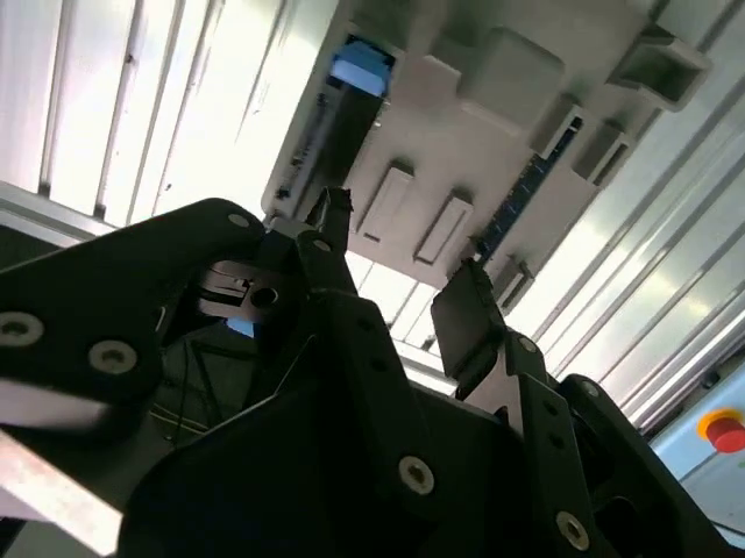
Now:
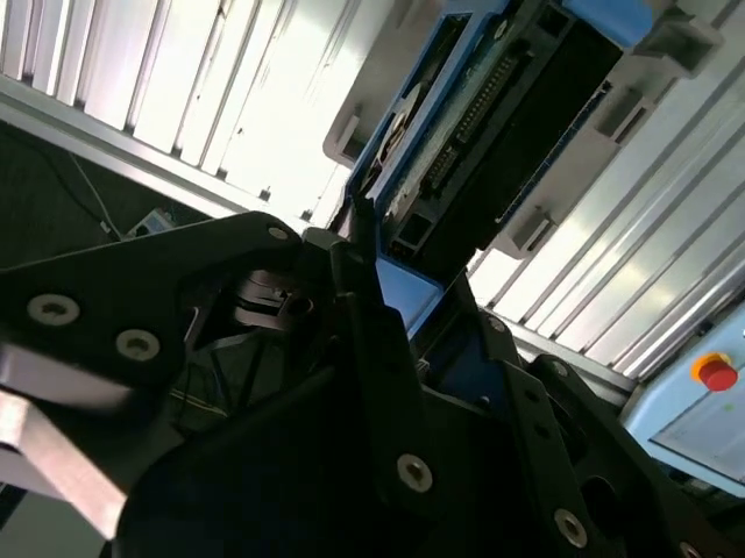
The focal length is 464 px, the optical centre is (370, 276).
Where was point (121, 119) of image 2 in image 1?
[34, 180]
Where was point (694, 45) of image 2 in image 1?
[679, 70]
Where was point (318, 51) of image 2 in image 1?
[243, 99]
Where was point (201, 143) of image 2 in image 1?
[126, 202]
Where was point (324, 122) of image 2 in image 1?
[259, 174]
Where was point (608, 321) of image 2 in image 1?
[601, 372]
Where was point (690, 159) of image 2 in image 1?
[684, 196]
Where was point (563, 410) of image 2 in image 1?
on the gripper
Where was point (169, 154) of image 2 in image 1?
[91, 216]
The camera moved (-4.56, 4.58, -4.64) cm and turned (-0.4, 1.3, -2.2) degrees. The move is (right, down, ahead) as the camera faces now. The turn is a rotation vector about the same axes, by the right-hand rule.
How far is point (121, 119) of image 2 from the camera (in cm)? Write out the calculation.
Same point in image 1: (34, 180)
Lens distortion: small
Corrected for the turn = (34, 180) rotated by (0.4, -1.3, 2.2) degrees = (21, 162)
Disparity in x = 21 - 121 = -100 px
Pixels from centre = 21 - 370 = -349 px
Depth = (focal length × move right - pixels from centre × move ahead) / disparity = (464 × (-4.56) - (-349) × (-4.64)) / (-100) = (-2115.84 - 1619.36) / (-100) = -3735.2 / (-100) = 37.4 cm
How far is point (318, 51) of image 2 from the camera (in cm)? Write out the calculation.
Same point in image 1: (243, 99)
Lens distortion: small
Corrected for the turn = (243, 99) rotated by (0.4, -1.3, 2.2) degrees = (238, 89)
Disparity in x = 238 - 318 = -80 px
Pixels from centre = 238 - 370 = -132 px
Depth = (focal length × move right - pixels from centre × move ahead) / disparity = (464 × (-4.56) - (-132) × (-4.64)) / (-80) = (-2115.84 - 612.48) / (-80) = -2728.32 / (-80) = 34.1 cm
